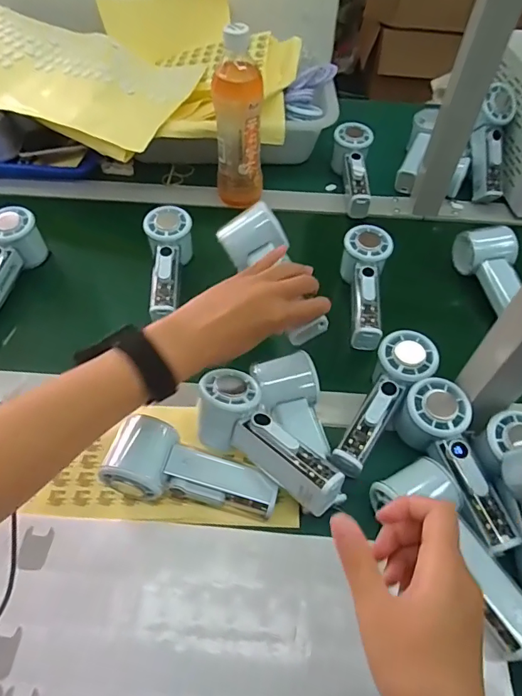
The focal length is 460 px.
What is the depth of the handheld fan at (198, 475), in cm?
42.0
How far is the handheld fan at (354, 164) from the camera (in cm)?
68.3
